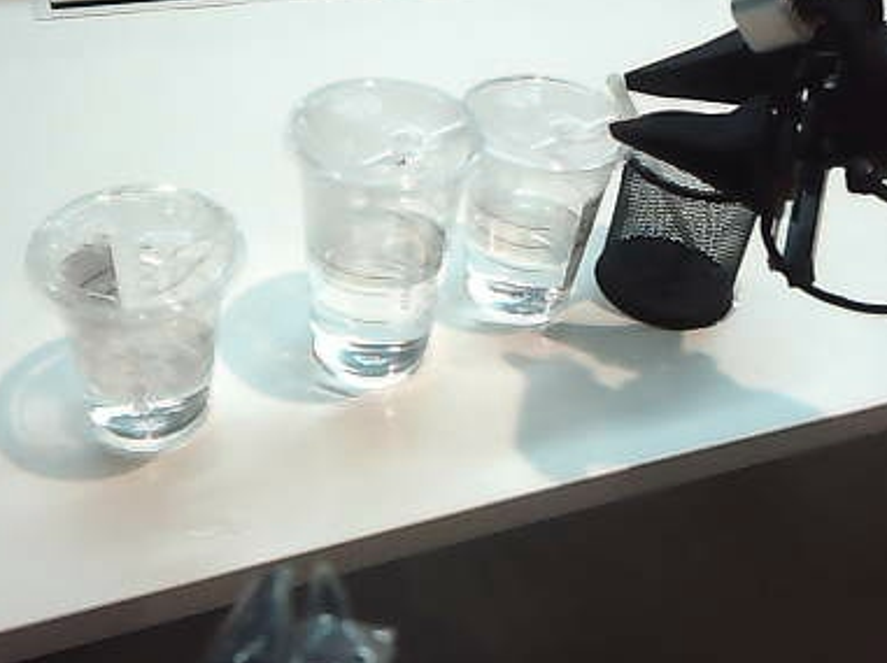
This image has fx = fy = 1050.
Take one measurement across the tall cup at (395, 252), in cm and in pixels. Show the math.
True size ≈ 16.0 cm
Endpoints: (376, 79), (409, 373)
Size in pixels = √((409 − 376)² + (373 − 79)²) = 296 px
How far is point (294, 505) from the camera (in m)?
0.50
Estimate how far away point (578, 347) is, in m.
0.61
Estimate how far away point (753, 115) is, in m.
0.46
